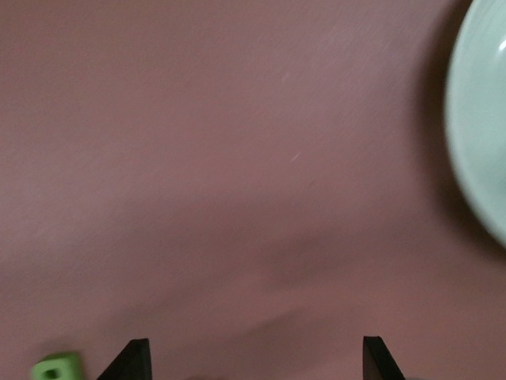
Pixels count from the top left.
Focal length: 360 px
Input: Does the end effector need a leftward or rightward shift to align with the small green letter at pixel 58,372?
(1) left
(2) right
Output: 1
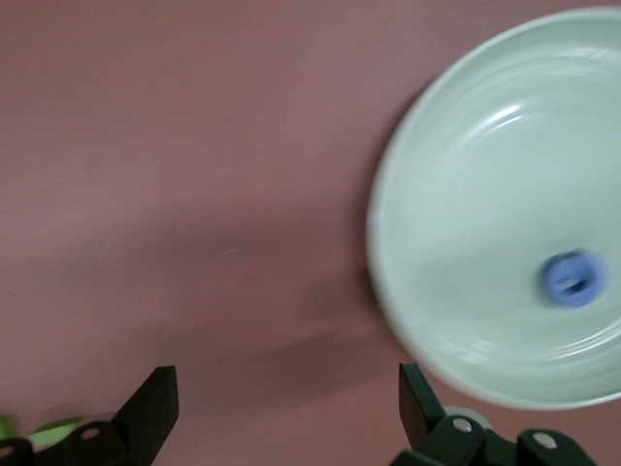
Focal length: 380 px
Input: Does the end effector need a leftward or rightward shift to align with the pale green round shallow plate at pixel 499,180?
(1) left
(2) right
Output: 2
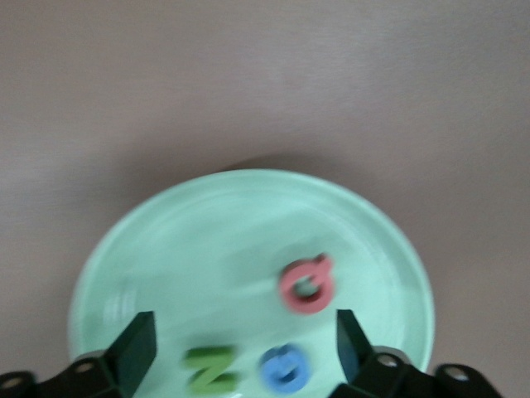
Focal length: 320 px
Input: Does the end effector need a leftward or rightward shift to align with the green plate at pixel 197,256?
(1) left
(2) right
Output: 1
